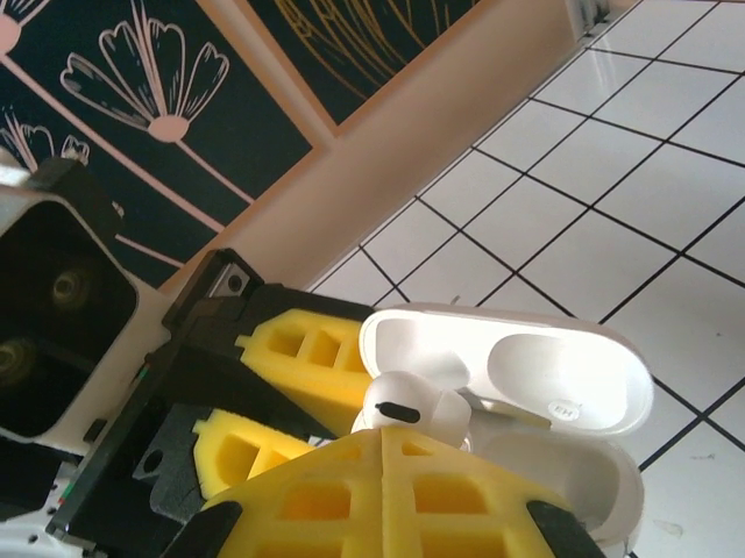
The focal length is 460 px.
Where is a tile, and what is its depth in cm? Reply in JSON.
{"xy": [531, 214], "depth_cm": 49.6}
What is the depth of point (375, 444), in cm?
8.1
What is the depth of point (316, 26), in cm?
53.5
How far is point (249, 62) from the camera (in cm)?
52.3
